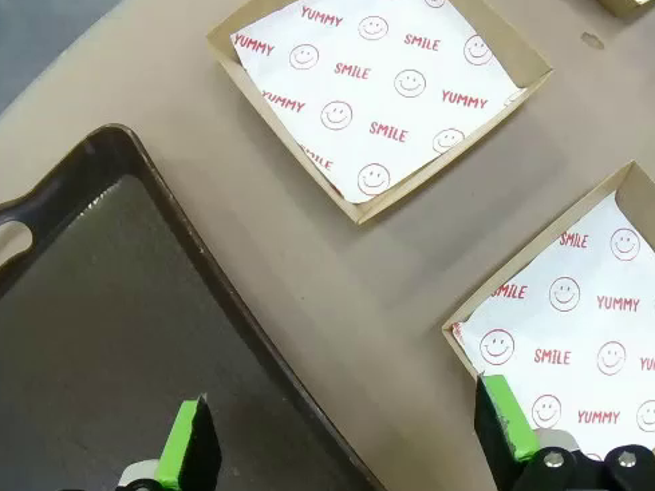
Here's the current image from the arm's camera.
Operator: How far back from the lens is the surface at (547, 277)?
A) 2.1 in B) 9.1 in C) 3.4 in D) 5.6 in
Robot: B
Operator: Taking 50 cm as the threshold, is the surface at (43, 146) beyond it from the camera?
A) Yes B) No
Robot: B
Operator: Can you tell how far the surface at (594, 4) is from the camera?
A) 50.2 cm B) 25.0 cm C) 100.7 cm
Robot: B
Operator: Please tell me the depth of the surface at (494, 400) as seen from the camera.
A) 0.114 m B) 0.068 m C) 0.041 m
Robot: A
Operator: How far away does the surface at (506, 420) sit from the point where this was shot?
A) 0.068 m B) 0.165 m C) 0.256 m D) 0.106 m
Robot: D
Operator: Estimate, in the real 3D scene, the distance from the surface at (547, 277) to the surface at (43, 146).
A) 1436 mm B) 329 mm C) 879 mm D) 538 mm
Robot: B
